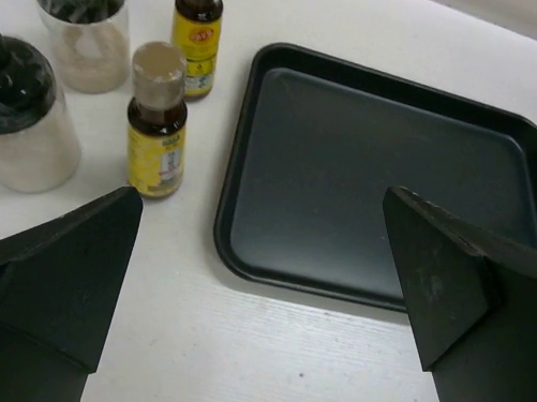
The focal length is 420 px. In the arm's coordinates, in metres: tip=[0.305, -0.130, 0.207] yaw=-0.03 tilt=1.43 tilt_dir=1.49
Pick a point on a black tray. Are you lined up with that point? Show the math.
Black tray: at (234, 210)
Going straight down, the gripper lands at: (193, 303)
Error right in the picture ≈ 0.027 m
Error up in the picture ≈ 0.076 m
Picture right, in the arm's axes = (cos(yaw), sin(yaw)) = (cos(-0.03), sin(-0.03)) = (1.000, -0.030)
Picture up, in the arm's axes = (-sin(yaw), cos(yaw)) = (0.030, 1.000)
Move = error right · picture right + error up · picture up = 0.027 · (1.000, -0.030) + 0.076 · (0.030, 1.000) = (0.029, 0.075) m
Target = tip + move = (0.305, -0.130) + (0.029, 0.075) = (0.334, -0.055) m
Length of the move = √(0.029² + 0.075²) = 0.080 m
Lined up (within 0.02 m)? 0.080 ≥ 0.02, so no
